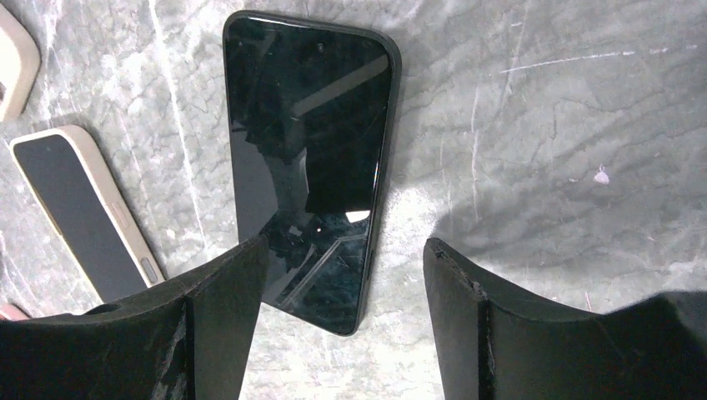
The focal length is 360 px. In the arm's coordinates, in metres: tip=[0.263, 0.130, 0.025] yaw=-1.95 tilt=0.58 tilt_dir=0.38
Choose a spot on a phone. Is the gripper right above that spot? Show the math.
Phone: at (313, 71)
Where the gripper would land: (353, 235)
Offset right in the image ≈ -0.014 m
Offset up in the image ≈ 0.067 m
Image right, in the arm's axes = (cos(yaw), sin(yaw)) = (cos(-1.95), sin(-1.95)) = (-0.370, -0.929)
Image up, in the arm's axes = (-sin(yaw), cos(yaw)) = (0.929, -0.370)
Move = offset right · image right + offset up · image up = -0.014 · (-0.370, -0.929) + 0.067 · (0.929, -0.370) = (0.067, -0.012) m
New position = tip + move = (0.263, 0.130) + (0.067, -0.012) = (0.330, 0.118) m
Length of the move = √(0.067² + (-0.012)²) = 0.068 m
Lined up (within 0.02 m)? 0.068 ≥ 0.02, so no
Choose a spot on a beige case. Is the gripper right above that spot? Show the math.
Beige case: at (77, 137)
Where the gripper would land: (353, 235)
Offset right in the image ≈ -0.168 m
Offset up in the image ≈ 0.025 m
Image right, in the arm's axes = (cos(yaw), sin(yaw)) = (cos(-1.95), sin(-1.95)) = (-0.370, -0.929)
Image up, in the arm's axes = (-sin(yaw), cos(yaw)) = (0.929, -0.370)
Move = offset right · image right + offset up · image up = -0.168 · (-0.370, -0.929) + 0.025 · (0.929, -0.370) = (0.085, 0.147) m
New position = tip + move = (0.263, 0.130) + (0.085, 0.147) = (0.348, 0.277) m
Length of the move = √(0.085² + 0.147²) = 0.170 m
Lined up (within 0.02 m)? 0.170 ≥ 0.02, so no
